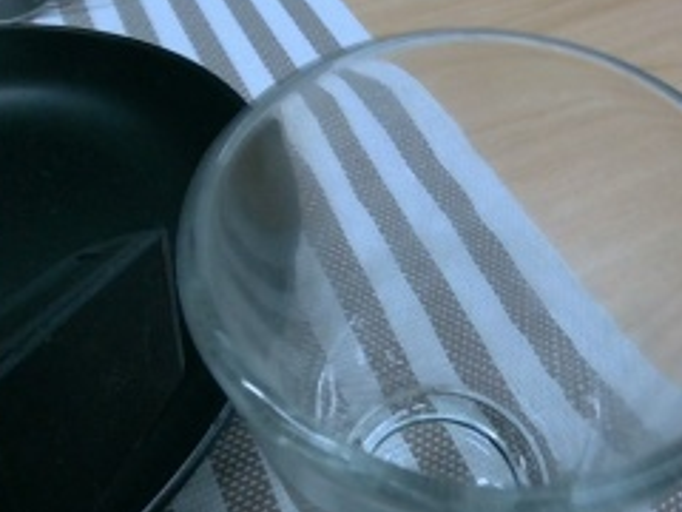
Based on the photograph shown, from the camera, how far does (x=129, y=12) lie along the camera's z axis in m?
0.293

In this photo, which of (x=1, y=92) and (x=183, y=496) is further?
(x=1, y=92)

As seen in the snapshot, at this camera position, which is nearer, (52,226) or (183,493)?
(183,493)

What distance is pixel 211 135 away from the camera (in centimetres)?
21.3

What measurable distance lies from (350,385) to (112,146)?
130 millimetres

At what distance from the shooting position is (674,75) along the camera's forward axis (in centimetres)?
24.2

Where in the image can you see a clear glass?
(490, 294)

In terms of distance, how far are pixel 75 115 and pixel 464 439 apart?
178mm

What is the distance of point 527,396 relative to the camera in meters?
0.144

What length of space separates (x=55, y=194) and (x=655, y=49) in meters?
0.244

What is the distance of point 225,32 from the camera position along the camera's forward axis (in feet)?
0.914

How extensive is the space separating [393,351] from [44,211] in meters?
0.130

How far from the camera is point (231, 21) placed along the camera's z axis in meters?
0.283

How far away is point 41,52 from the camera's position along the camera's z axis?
0.780ft

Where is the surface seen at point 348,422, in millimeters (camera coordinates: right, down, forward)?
(2, 40, 150)

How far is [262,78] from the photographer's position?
10.15 inches

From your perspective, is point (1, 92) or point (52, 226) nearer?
point (52, 226)

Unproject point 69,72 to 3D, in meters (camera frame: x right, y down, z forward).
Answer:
(-0.098, -0.067, 0.237)
